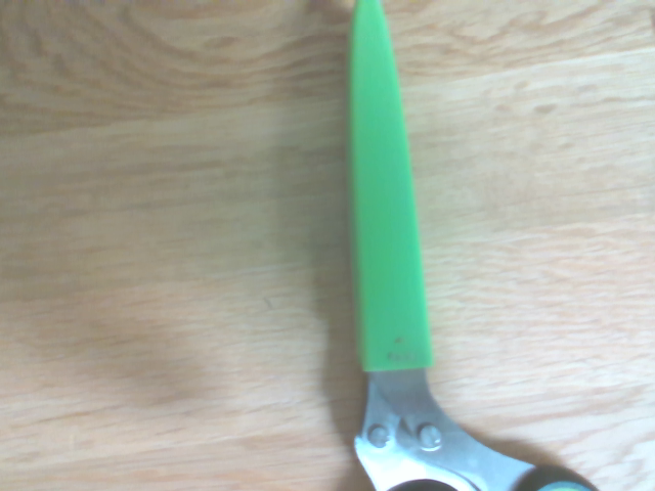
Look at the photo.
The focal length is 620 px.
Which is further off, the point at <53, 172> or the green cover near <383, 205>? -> The point at <53, 172>, it's more distant.
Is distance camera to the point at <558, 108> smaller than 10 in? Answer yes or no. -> Yes.
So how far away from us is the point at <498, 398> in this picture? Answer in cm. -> I'd estimate 18.5 cm.
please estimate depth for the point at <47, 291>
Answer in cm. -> The camera is 18.8 cm from the point at <47, 291>.
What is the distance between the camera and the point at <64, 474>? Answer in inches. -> 7.3 in, roughly.
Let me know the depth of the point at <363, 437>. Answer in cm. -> 17.5 cm from the camera.
